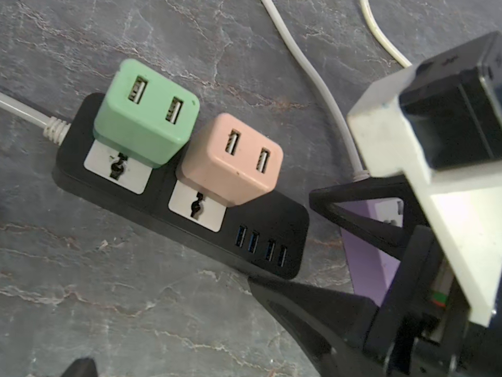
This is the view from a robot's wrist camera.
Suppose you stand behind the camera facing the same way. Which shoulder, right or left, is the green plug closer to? left
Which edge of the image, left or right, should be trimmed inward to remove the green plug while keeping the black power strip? left
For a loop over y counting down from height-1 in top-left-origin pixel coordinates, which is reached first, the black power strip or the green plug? the black power strip
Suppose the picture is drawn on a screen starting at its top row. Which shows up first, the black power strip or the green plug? the green plug
